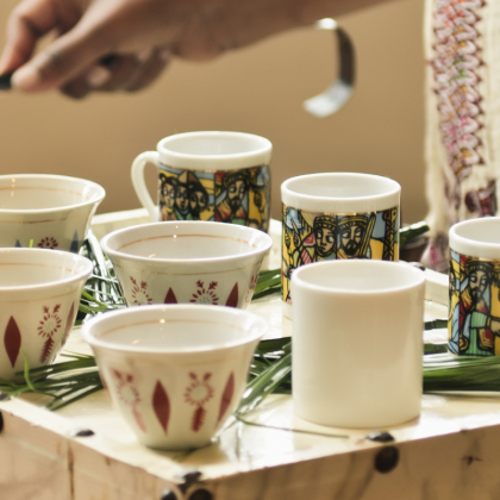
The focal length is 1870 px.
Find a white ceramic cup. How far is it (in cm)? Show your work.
Position in the image: (175, 368)
Edge pixels: (100, 369), (250, 366)
Size in pixels = √((250 − 100)² + (369 − 366)²) = 150 px
Physical size ≈ 6.3 cm
Distance = focal length × physical size / size in pixels = 1870 × 6.3 / 150 = 78.5 cm
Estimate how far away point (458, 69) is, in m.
1.23
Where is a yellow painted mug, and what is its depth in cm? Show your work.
Position in the image: (208, 179)
Edge pixels: (133, 177), (267, 179)
Size in pixels = √((267 − 133)² + (179 − 177)²) = 134 px
Physical size ≈ 7.2 cm
Distance = focal length × physical size / size in pixels = 1870 × 7.2 / 134 = 100.5 cm
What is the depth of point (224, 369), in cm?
78.3
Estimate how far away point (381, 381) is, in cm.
81.3
